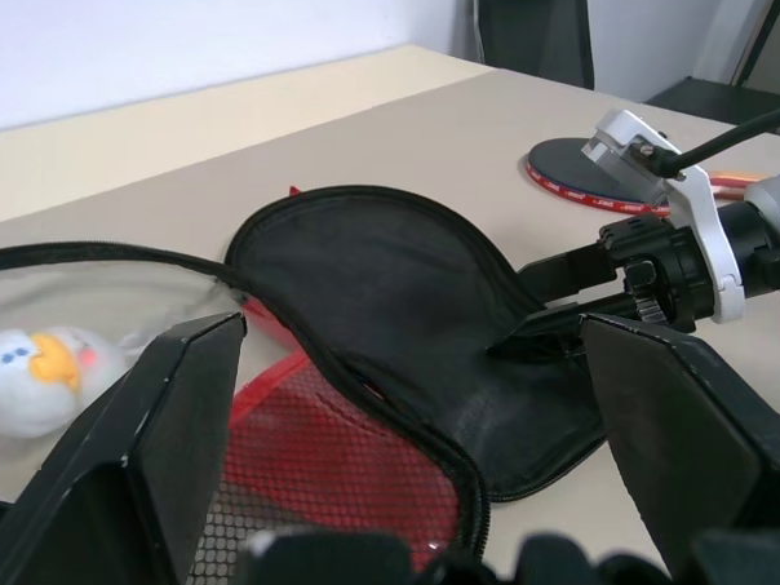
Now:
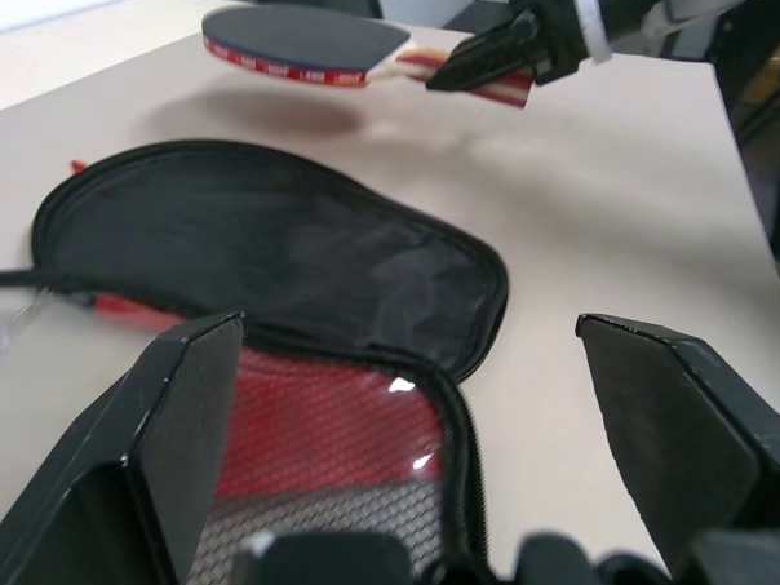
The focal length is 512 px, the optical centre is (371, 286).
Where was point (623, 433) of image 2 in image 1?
on the gripper
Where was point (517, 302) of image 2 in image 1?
hidden
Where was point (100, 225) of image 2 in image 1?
[294, 242]
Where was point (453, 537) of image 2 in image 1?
out of view
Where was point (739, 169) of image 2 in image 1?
out of view
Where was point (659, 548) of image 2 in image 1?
on the gripper
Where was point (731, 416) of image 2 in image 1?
on the gripper
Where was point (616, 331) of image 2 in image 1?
on the gripper
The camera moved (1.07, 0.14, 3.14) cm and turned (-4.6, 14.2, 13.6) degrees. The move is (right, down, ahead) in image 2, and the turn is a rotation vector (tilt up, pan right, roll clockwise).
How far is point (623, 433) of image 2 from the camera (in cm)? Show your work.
In image 1: it moves with the camera, so can't triangulate
Depth by eye ≈ 8.7 cm
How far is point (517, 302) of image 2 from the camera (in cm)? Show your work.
In image 1: hidden, so can't triangulate
Depth by eye ≈ 26.8 cm
